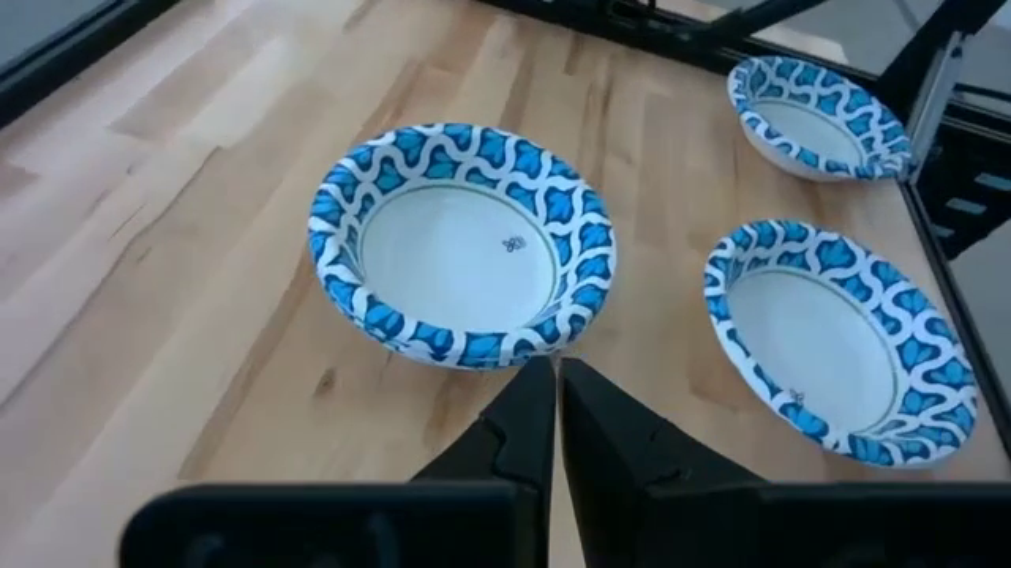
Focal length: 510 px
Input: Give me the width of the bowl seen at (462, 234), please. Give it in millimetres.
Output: The estimated width of the bowl seen at (462, 234) is 175 mm.
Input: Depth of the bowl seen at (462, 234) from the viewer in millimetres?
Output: The bowl seen at (462, 234) lies at roughly 350 mm from the camera.
